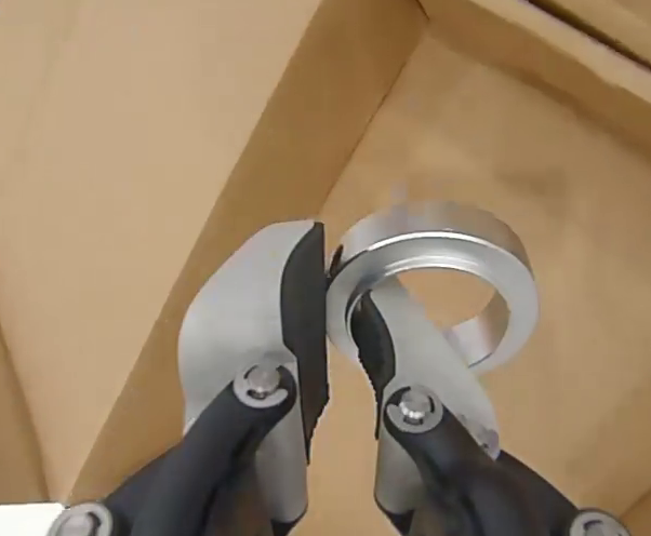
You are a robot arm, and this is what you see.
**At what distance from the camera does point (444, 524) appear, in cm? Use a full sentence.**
From where the picture was taken, point (444, 524) is about 7.6 centimetres away.

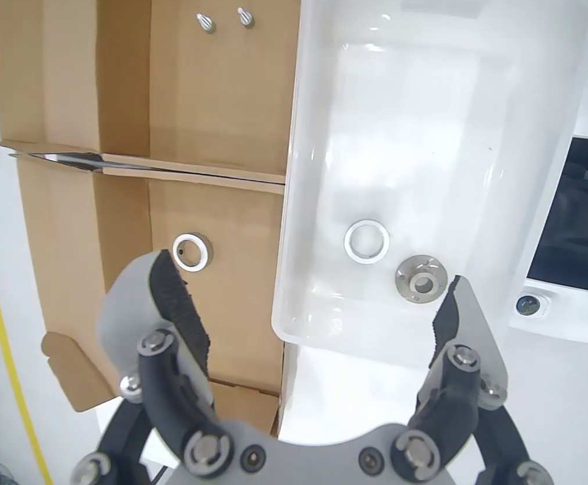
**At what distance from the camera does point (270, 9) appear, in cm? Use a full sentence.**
From where the picture was taken, point (270, 9) is about 28.9 centimetres away.

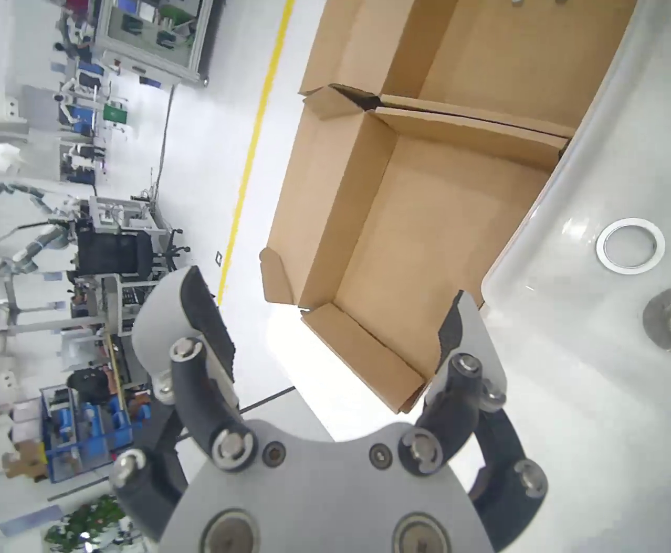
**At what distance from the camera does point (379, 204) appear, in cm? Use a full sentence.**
From where the picture was taken, point (379, 204) is about 38.5 centimetres away.

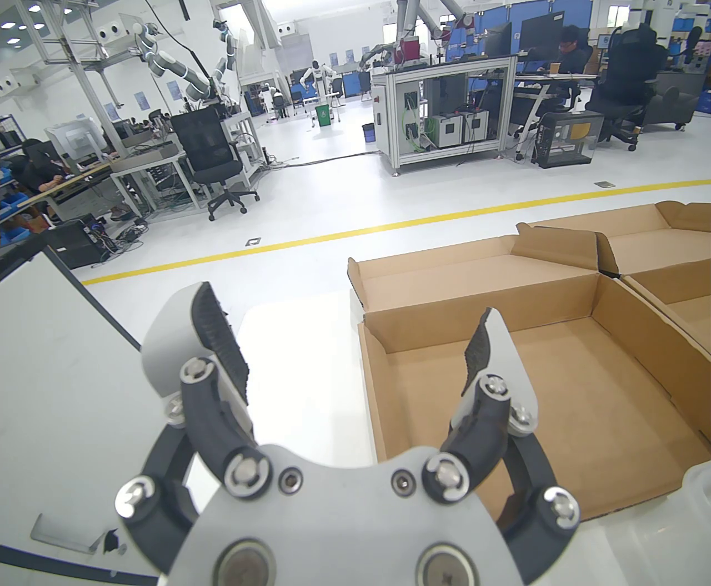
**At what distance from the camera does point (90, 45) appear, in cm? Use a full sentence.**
From where the picture was taken, point (90, 45) is about 304.9 centimetres away.

